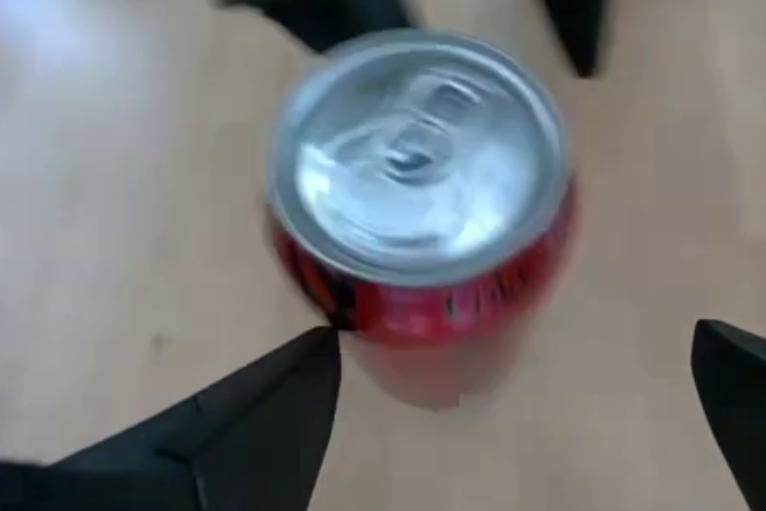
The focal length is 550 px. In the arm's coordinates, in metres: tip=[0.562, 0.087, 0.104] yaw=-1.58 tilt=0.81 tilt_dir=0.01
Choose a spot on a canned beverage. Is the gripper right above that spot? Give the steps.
Canned beverage: at (423, 207)
Where the gripper would land: (498, 436)
Offset right in the image ≈ -0.017 m
Offset up in the image ≈ 0.023 m
Image right, in the arm's axes = (cos(yaw), sin(yaw)) = (cos(-1.58), sin(-1.58)) = (-0.009, -1.000)
Image up, in the arm's axes = (-sin(yaw), cos(yaw)) = (1.000, -0.009)
Move = offset right × image right + offset up × image up = -0.017 × (-0.009, -1.000) + 0.023 × (1.000, -0.009) = (0.023, 0.017) m
Target = tip + move = (0.562, 0.087) + (0.023, 0.017) = (0.585, 0.104) m
Distance to move = √(0.023² + 0.017²) = 0.029 m
Lined up (within 0.02 m)? 0.029 ≥ 0.02, so no
